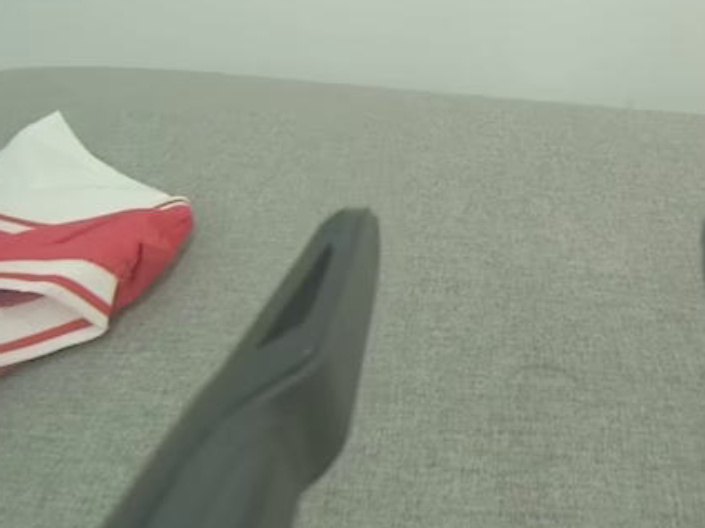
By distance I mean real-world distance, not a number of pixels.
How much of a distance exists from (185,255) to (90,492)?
0.352 ft

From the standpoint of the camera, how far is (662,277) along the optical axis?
11.69 inches

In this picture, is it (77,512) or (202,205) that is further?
(202,205)

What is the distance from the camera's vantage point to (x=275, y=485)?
78 millimetres

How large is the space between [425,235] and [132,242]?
0.361 ft

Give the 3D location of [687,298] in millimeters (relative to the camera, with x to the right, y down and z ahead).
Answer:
(126, 14, 287)

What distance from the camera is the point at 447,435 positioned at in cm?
24.6

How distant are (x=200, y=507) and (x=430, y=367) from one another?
0.659 ft

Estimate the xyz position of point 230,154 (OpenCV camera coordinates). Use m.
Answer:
(-0.056, -0.053, 0.394)

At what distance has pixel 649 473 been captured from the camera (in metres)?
0.229

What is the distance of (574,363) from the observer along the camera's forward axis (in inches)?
10.38

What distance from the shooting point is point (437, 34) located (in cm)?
62.6

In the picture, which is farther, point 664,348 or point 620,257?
point 620,257

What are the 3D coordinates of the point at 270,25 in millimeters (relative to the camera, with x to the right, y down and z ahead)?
(-64, -190, 648)

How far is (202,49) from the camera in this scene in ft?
2.194

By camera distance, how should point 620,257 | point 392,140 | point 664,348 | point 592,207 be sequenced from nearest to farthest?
1. point 664,348
2. point 620,257
3. point 592,207
4. point 392,140

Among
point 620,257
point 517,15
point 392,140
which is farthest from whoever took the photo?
point 517,15

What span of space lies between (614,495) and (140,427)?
0.464 feet

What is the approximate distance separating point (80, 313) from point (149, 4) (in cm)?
44.4

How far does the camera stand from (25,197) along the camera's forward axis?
0.335 m

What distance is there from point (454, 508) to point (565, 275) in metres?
0.111

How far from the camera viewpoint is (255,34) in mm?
655

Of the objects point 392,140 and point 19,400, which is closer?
point 19,400
